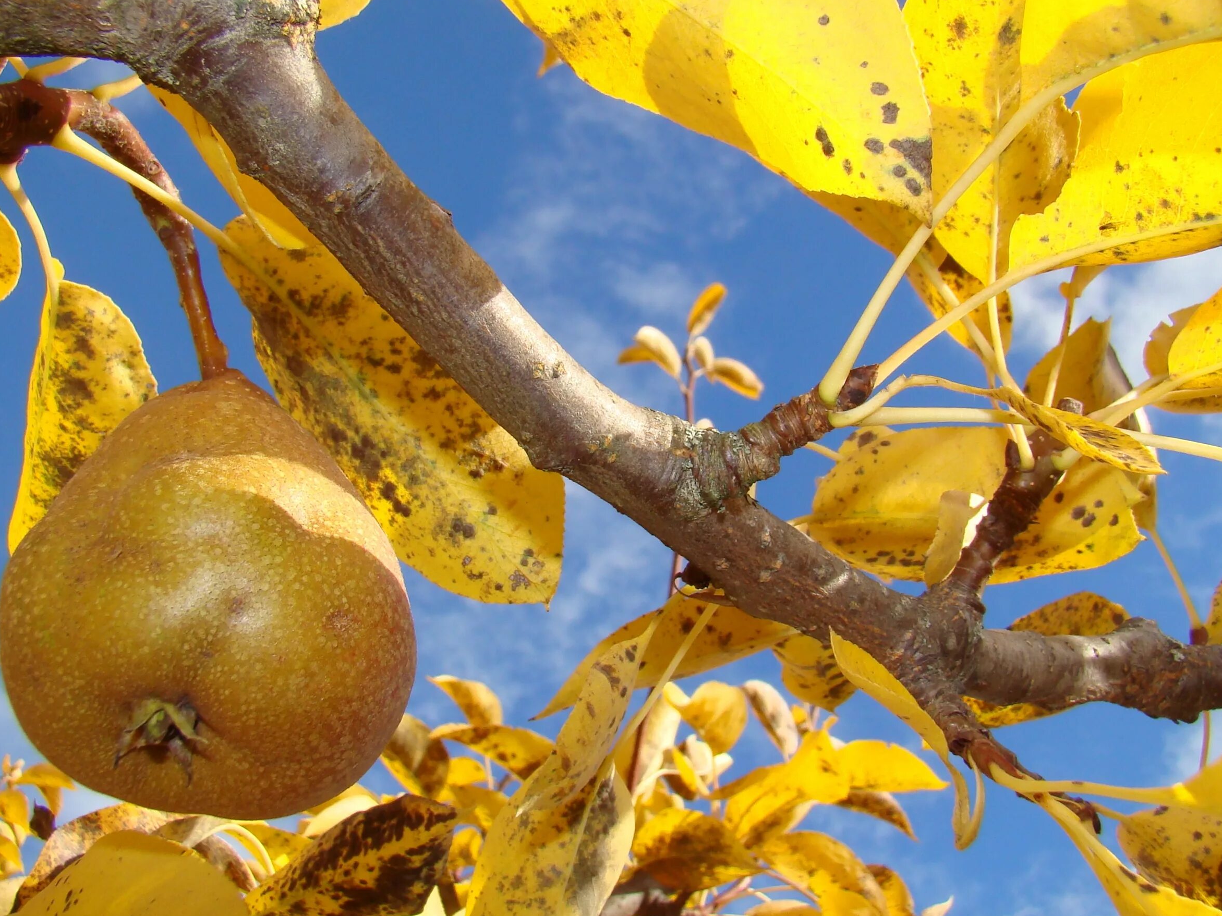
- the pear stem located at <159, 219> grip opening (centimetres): 0.4
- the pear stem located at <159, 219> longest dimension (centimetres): 4.9
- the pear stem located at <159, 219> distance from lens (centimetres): 20.0
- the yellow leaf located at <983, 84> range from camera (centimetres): 18.5
